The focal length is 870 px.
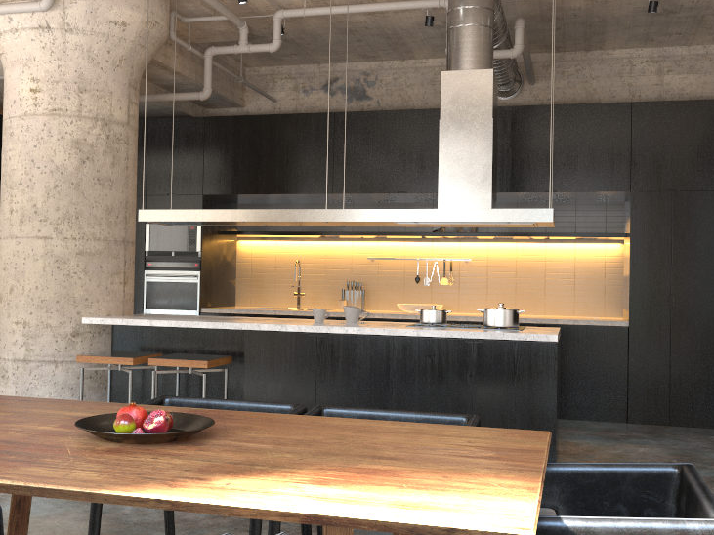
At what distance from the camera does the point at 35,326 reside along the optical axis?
6.58 metres

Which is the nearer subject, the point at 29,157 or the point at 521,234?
the point at 29,157

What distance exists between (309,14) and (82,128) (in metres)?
2.34

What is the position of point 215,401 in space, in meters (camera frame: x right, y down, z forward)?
(-0.62, 0.59, 3.77)

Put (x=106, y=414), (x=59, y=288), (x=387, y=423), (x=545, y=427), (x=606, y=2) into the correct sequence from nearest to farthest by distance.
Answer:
(x=106, y=414) → (x=387, y=423) → (x=545, y=427) → (x=59, y=288) → (x=606, y=2)

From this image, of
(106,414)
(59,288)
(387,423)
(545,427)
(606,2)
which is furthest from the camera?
(606,2)

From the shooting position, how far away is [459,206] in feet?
20.1

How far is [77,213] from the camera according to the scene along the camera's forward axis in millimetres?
6640

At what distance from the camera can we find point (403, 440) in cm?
278

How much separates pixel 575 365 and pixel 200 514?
186 inches

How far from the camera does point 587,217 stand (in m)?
9.29

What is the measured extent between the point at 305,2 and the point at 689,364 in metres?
4.82

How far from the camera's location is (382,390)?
595cm

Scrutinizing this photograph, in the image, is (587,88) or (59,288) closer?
(59,288)

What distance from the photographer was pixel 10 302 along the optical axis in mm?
6663

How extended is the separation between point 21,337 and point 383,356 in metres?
2.84

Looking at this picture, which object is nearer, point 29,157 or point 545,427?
point 545,427

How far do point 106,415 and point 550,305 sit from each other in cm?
713

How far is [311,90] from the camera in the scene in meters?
10.1

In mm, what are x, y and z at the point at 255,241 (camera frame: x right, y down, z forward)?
(-1202, -306, 10198)

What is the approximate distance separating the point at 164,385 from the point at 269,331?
1.12 meters

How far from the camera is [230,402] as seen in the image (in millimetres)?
3752

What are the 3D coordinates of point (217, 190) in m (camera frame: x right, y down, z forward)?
(-1.50, -0.82, 9.24)
